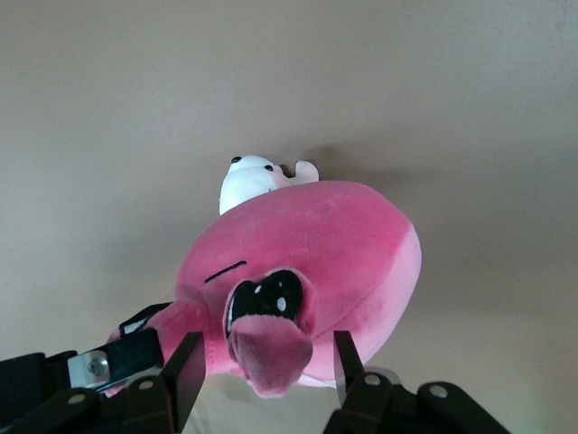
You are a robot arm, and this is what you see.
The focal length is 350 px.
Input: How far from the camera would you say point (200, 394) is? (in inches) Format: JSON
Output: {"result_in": 34.2}
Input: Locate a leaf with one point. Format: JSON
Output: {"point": null}
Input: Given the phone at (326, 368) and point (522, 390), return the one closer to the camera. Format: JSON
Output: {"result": null}
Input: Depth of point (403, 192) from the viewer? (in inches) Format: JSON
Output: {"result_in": 20.1}
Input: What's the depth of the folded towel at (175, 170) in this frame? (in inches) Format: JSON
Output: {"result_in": null}
